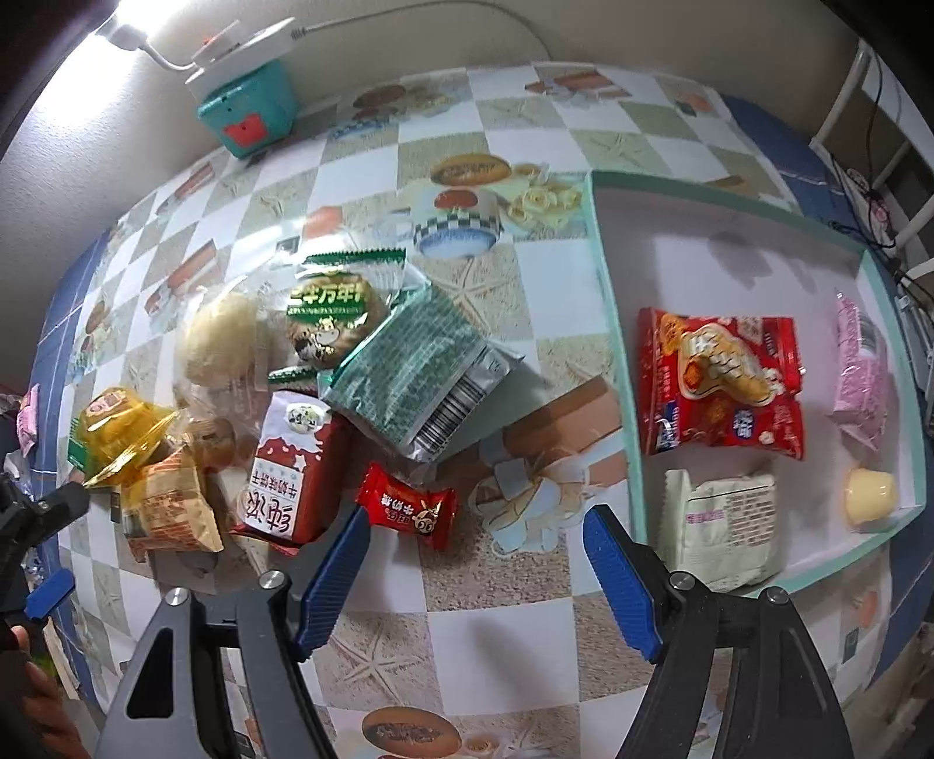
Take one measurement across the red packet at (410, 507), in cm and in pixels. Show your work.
Real size ≈ 4.2 cm
Endpoints: (359, 490), (452, 522)
Size in the image = √((452 - 359)² + (522 - 490)²) = 98 px
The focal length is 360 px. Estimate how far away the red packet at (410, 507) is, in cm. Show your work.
Distance from the camera = focal length · real size / size in the image = 360 · 4.2 / 98 = 15.4 cm
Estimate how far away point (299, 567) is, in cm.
6.9
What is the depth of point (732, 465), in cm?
14.6
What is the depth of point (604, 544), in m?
0.086
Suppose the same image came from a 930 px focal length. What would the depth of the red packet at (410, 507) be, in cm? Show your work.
Distance from the camera = focal length · real size / size in the image = 930 · 4.2 / 98 = 39.9 cm
